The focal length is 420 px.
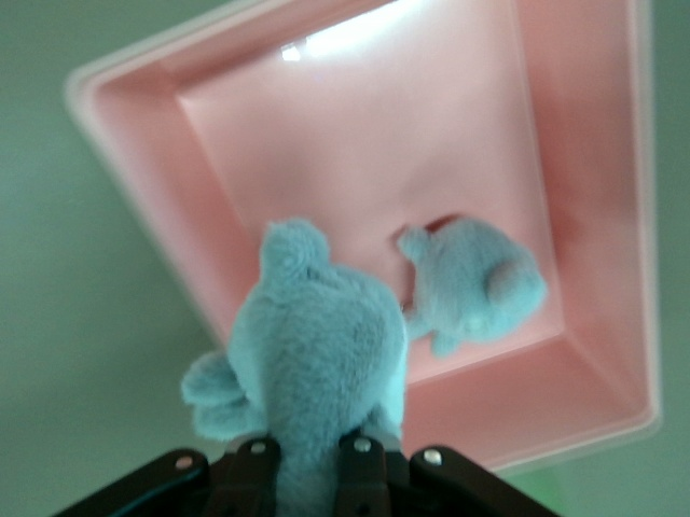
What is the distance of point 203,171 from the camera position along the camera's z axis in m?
0.27

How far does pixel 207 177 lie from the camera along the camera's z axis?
278mm

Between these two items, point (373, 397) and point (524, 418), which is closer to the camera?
point (373, 397)

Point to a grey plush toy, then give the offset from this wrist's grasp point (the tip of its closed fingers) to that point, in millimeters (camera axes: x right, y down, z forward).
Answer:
(318, 345), offset (2, -32, -30)

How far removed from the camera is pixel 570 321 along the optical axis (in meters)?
0.35

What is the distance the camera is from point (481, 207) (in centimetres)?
31.0

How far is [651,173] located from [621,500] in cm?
40.2

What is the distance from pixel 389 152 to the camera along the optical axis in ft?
0.94

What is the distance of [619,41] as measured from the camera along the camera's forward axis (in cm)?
18.7

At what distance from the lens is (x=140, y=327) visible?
1.117ft

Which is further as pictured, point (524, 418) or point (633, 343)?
point (524, 418)

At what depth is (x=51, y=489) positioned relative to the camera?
418 millimetres

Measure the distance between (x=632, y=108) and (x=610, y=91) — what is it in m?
0.01

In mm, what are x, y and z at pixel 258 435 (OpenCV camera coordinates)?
(-27, 54, 127)

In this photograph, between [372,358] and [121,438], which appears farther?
[121,438]

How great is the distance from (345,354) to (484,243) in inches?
6.56

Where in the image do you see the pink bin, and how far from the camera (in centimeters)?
[604,357], 31.8 centimeters

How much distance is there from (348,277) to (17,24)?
0.835 feet

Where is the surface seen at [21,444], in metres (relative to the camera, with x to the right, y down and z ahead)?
(-0.307, 0.173, 0.389)
